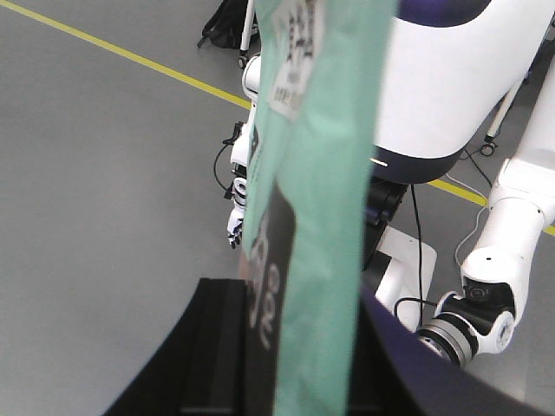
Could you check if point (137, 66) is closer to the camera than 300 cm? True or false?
True.
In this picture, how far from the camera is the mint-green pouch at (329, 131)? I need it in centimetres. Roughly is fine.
7 cm.
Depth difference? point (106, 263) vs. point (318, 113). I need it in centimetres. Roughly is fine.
136 cm.
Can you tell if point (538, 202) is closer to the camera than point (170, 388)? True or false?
False.
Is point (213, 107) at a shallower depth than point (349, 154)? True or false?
False.
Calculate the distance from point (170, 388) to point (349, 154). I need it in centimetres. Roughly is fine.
5 cm.
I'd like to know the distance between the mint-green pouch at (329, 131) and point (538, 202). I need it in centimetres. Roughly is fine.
60 cm.
